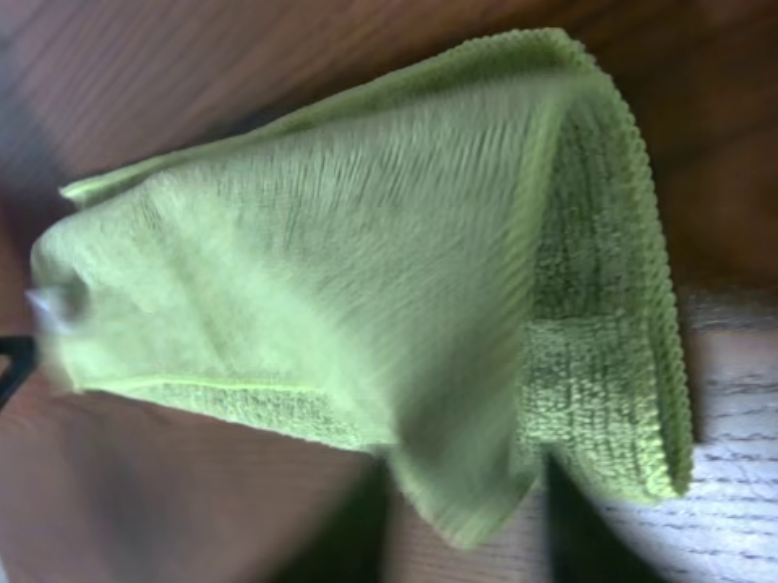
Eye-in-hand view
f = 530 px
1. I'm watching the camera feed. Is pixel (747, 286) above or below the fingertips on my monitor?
Above
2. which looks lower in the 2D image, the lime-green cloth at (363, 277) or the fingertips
The fingertips
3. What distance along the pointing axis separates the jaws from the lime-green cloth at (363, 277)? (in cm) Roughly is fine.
About 5 cm
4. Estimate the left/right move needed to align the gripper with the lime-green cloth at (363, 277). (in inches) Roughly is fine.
Left 1 in
